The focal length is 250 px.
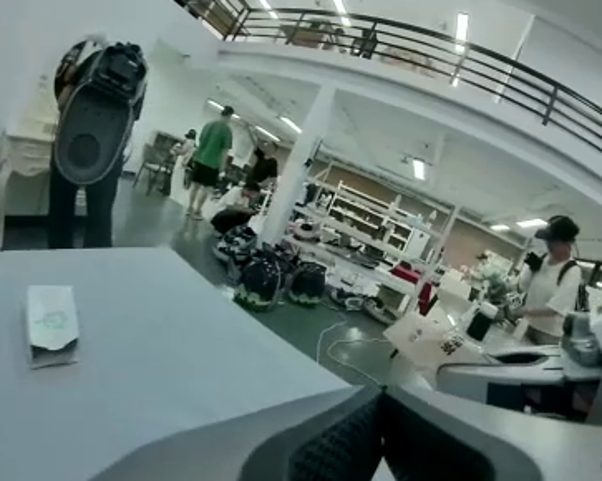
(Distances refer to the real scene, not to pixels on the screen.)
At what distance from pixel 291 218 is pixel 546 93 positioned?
12.965 ft

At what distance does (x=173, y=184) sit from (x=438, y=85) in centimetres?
500.9

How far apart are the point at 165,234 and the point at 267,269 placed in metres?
1.636

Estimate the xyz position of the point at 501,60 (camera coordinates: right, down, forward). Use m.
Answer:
(2.358, -2.454, 2.172)

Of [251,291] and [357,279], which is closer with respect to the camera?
[251,291]

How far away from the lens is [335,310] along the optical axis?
2528mm

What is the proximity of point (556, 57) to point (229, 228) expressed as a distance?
16.903 feet

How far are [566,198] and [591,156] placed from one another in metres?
1.113

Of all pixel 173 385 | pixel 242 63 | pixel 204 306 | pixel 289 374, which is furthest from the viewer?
pixel 242 63

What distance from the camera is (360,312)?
2683 millimetres

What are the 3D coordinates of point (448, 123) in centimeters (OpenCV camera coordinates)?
(162.4, -142.3, 244.1)

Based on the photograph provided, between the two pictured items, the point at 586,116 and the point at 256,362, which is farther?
the point at 586,116

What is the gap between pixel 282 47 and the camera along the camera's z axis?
134.06 inches

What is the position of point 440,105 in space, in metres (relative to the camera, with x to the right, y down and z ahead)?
(1.541, -1.666, 2.478)

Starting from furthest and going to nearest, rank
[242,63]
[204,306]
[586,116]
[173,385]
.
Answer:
[242,63] > [586,116] > [204,306] > [173,385]

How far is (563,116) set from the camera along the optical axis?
1.850 metres

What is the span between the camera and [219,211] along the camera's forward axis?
11.094 ft

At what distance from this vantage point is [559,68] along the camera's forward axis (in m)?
1.873

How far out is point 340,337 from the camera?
6.667 feet

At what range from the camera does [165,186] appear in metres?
4.858

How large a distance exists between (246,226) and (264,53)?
2661mm

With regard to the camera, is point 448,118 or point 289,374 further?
point 448,118

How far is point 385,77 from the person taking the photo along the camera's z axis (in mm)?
2706
